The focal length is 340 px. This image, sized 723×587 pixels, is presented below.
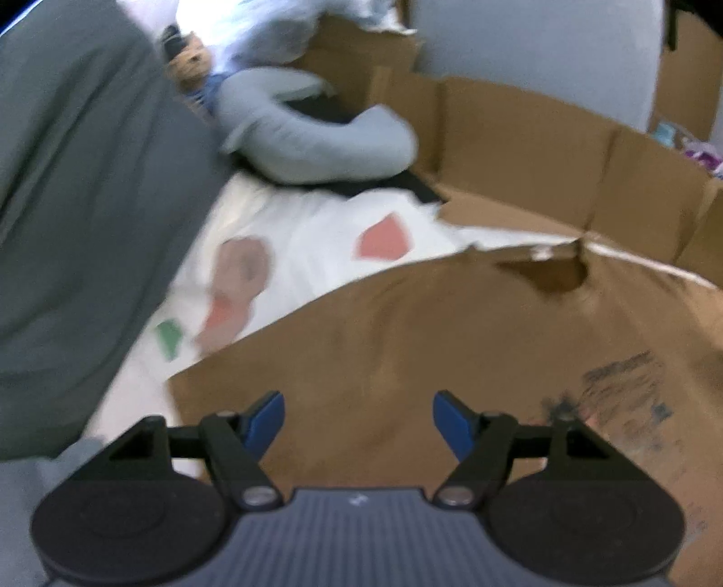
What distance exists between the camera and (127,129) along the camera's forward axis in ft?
0.834

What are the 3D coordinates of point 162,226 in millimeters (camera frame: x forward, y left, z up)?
(317, 215, 104)

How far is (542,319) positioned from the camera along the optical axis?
1.074 feet

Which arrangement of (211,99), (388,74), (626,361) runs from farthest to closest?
1. (388,74)
2. (211,99)
3. (626,361)

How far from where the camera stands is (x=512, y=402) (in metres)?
0.273

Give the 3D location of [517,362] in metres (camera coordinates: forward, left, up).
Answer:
(0.299, -0.155, -0.040)

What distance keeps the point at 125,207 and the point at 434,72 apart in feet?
1.678

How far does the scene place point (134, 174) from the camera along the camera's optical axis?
275 millimetres

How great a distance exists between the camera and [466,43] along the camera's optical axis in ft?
1.262

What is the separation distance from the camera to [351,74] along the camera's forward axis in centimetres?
44.5

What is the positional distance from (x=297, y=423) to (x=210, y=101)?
1.381ft

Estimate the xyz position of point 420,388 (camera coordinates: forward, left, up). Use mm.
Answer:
(284, -55, -59)

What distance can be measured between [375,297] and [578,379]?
0.225 meters

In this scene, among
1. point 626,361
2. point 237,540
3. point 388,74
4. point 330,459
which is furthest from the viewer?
point 388,74

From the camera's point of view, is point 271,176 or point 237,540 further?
point 271,176

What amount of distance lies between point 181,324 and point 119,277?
9.1 centimetres

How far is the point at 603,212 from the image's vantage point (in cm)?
43.7

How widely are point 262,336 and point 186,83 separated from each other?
39.4cm

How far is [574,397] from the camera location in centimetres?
27.0

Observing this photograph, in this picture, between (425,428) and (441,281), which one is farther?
(441,281)

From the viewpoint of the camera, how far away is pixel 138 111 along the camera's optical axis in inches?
10.18

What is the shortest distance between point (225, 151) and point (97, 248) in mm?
183

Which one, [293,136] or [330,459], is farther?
[293,136]
